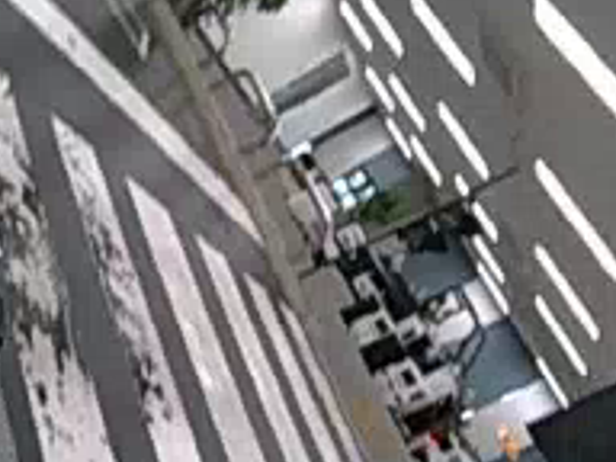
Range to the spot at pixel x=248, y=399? 394.2 centimetres
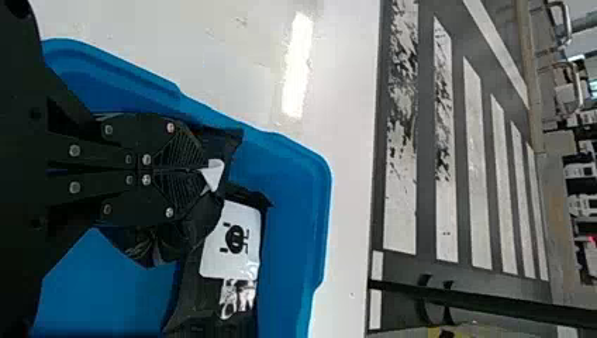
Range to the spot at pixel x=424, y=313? 198.1 centimetres
